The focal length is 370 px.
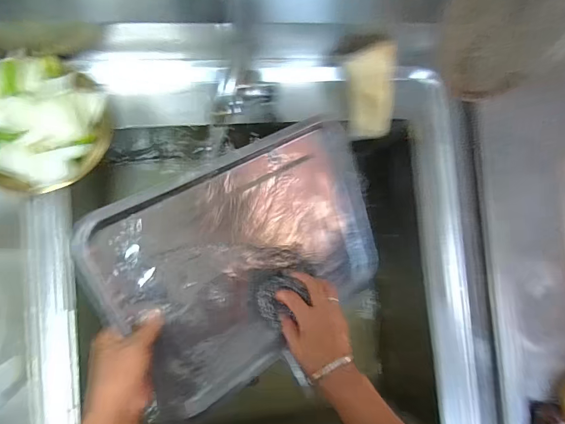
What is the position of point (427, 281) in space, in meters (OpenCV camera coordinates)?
(0.217, 0.105, 0.570)

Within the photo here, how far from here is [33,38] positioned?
0.459 m

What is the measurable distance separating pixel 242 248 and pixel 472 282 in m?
0.344

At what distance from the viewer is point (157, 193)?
0.416 meters

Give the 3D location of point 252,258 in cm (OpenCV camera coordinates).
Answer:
(-4.1, 6.5, 51.4)

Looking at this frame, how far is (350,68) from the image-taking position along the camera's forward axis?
0.546 metres

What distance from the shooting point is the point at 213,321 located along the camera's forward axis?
48.1 cm

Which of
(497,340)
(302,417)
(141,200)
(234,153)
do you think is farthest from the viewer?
(302,417)

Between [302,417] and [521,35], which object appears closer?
[521,35]

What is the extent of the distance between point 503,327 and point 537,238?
146 mm

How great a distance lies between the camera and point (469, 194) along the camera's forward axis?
1.879 ft

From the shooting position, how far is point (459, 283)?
56.6cm

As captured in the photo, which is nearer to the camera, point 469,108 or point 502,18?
point 502,18

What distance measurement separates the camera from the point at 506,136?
59.4cm

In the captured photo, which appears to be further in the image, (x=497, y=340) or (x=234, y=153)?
(x=497, y=340)

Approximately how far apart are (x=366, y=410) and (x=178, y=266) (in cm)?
27.3

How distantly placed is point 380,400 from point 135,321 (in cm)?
29.5

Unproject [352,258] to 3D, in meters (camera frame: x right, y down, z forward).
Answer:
(0.114, 0.076, 0.618)

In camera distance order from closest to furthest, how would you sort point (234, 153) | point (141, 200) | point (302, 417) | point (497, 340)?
point (141, 200), point (234, 153), point (497, 340), point (302, 417)

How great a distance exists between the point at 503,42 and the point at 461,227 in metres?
0.252

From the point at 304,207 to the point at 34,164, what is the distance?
0.350 m

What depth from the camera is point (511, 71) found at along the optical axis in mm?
493

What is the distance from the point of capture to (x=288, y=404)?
746 millimetres
